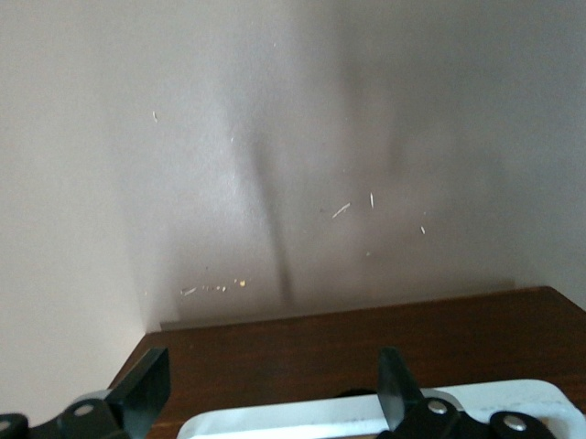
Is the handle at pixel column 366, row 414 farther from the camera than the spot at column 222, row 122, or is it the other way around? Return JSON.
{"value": "spot at column 222, row 122"}
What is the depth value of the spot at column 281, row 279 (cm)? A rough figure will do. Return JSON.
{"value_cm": 29}
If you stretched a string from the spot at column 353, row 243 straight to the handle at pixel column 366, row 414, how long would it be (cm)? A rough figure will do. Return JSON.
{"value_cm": 14}
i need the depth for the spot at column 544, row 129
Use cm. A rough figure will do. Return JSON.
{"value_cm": 25}
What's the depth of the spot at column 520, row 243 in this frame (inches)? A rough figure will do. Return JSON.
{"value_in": 11}
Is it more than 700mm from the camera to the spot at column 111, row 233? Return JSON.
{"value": false}
